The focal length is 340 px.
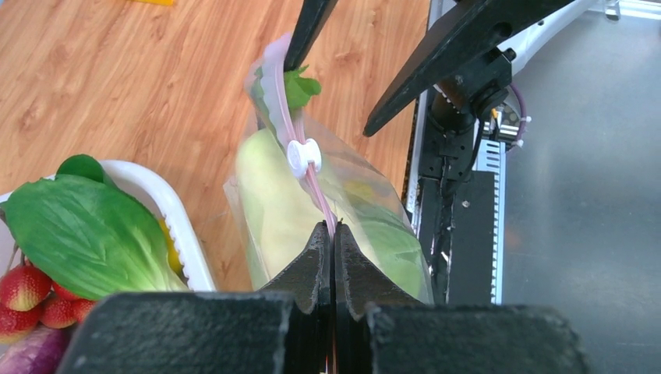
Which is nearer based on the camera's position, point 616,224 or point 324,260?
point 324,260

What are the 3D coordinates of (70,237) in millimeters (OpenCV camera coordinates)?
(-221, 39, 276)

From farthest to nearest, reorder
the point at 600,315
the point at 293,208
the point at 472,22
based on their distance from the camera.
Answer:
the point at 600,315
the point at 293,208
the point at 472,22

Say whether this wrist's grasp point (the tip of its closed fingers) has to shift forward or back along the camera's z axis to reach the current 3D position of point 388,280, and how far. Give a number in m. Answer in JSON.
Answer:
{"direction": "back", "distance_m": 0.064}

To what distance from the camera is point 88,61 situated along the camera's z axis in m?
0.52

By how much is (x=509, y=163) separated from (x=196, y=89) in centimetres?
46.9

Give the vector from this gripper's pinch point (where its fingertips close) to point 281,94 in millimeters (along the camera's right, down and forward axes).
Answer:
(-24, -61, 4)

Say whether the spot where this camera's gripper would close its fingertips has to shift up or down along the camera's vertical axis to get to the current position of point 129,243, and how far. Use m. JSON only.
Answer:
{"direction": "down", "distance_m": 0.030}

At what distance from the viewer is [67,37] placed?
538 millimetres

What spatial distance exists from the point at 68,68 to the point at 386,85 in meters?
0.49

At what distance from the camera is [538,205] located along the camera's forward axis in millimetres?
449

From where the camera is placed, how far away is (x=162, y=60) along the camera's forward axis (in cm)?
52.3

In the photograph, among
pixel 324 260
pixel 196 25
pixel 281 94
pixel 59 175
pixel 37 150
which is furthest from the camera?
pixel 196 25

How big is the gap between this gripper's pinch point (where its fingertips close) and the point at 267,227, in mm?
52

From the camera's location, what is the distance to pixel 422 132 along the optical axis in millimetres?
483

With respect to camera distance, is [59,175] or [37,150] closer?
[59,175]

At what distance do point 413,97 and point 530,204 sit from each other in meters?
0.37

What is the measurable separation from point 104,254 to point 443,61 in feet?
1.00

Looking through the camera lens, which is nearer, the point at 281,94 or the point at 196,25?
the point at 281,94

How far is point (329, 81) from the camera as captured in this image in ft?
1.68

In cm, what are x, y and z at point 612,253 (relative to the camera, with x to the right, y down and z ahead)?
(35.5, 8.2, 42.8)

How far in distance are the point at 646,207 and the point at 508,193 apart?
18.5 cm

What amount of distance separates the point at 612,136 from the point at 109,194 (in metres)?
0.63

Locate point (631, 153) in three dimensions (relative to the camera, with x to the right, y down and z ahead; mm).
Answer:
(420, -52, 474)

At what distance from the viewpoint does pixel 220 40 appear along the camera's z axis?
0.54 metres

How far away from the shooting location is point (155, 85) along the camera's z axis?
1.670 feet

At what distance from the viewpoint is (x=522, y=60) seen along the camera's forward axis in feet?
1.15
